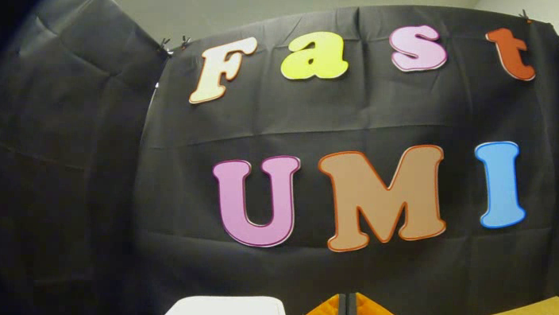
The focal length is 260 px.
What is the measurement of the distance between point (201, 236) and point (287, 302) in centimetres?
36.4

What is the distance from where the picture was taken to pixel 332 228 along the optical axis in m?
0.63

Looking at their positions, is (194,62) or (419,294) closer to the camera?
(419,294)

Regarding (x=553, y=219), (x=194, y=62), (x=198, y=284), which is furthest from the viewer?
(x=194, y=62)

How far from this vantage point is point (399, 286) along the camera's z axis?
54.3cm

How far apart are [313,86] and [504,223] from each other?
0.73 m

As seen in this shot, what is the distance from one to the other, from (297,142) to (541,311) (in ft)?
3.23

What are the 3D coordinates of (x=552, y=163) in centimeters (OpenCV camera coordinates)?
(72.4, 0.0, 37.6)

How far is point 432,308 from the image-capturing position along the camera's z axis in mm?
493

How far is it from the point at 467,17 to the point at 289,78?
68.9 centimetres

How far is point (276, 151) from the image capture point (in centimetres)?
72.4

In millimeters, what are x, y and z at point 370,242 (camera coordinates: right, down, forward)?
(228, 252, 587)

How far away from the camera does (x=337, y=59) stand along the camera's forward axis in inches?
29.33

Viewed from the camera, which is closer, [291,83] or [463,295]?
[463,295]

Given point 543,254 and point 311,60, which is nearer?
point 543,254

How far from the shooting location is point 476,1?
111.2 cm

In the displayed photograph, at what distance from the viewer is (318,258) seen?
631 mm

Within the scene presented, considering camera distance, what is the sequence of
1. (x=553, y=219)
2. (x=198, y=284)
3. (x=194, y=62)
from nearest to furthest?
(x=553, y=219), (x=198, y=284), (x=194, y=62)

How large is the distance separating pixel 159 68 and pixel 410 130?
1132 millimetres

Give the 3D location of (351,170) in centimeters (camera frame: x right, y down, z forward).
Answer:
(17.7, 3.7, 60.3)

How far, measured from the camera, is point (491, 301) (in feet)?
1.36

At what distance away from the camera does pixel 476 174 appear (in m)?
0.51

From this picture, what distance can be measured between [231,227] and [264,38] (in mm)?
780
